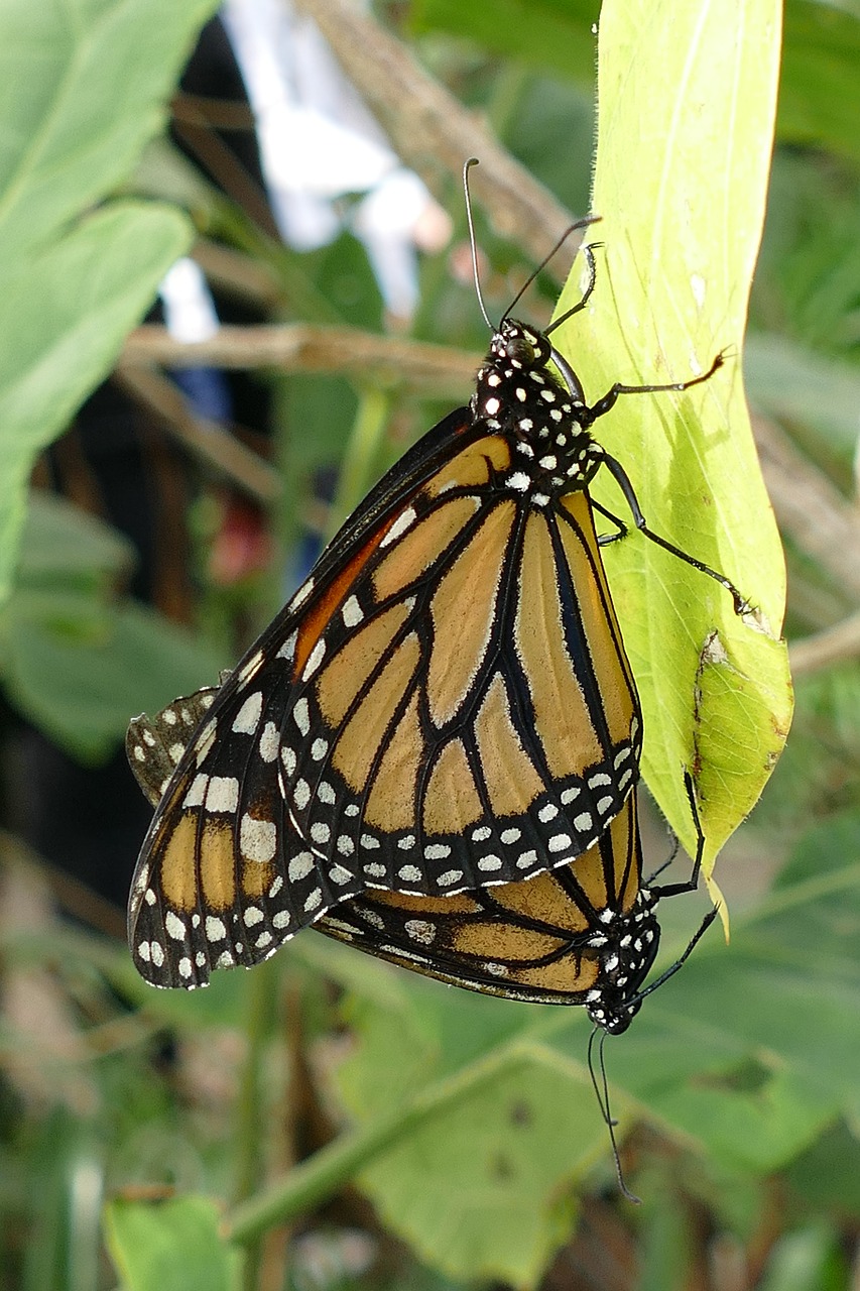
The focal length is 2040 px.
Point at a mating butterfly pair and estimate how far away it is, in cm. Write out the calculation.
Pixel: (432, 732)
Edges: (199, 984), (593, 261)
Apparent size = sqrt((593 - 199)**2 + (984 - 261)**2) = 823 px
Actual size ~ 6.3 cm
Depth = focal length * actual size / apparent size = 2040 * 6.3 / 823 = 15.6 cm
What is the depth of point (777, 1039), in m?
0.18
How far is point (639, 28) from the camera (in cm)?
11.1
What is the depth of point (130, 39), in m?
0.16
